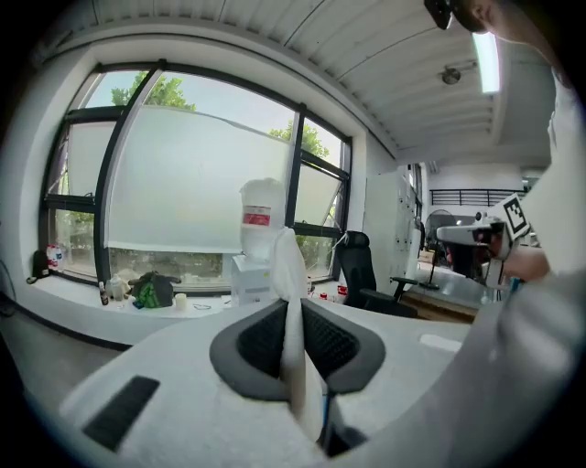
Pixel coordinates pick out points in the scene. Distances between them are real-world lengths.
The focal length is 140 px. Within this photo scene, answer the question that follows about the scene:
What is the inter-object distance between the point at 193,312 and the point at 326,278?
5.227 ft

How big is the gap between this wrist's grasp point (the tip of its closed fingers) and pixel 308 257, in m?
1.639

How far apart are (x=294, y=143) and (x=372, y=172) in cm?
122.0

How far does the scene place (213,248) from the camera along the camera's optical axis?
3.680ft

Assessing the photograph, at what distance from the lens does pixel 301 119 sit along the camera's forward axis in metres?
1.375

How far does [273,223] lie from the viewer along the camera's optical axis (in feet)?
2.475

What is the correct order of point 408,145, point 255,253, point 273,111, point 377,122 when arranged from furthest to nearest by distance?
point 408,145
point 377,122
point 273,111
point 255,253

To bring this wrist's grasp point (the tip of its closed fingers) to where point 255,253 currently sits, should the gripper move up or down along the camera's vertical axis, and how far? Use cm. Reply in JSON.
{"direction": "down", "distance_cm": 7.4}

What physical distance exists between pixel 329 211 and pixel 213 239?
1.455 m

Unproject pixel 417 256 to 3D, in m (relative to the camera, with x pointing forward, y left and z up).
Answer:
(2.044, -2.323, -0.484)

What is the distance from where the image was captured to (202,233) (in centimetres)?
106.3

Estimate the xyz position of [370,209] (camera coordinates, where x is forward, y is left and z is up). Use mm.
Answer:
(1614, -976, 266)

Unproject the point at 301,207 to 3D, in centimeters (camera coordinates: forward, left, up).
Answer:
(159.1, -9.5, 26.6)

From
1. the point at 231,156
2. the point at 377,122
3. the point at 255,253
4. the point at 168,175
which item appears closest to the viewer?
the point at 255,253

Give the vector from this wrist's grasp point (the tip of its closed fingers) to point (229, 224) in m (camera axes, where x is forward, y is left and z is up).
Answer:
(1.065, 0.585, 0.110)

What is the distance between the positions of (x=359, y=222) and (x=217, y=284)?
179.9 cm

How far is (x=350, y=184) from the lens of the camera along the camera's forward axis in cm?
190.1

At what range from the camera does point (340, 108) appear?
53.34 inches

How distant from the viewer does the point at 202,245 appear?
1.072 m

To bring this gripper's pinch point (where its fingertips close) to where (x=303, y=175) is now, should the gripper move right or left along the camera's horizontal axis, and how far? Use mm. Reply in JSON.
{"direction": "right", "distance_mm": 109}

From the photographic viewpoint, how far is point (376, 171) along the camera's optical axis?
6.123 feet

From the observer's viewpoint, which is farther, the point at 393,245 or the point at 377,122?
the point at 377,122

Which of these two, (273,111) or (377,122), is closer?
(273,111)

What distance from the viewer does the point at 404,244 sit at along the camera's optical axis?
152.0 cm

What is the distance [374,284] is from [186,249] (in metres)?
1.813

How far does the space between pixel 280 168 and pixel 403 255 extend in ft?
6.264

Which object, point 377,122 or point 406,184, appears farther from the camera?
point 377,122
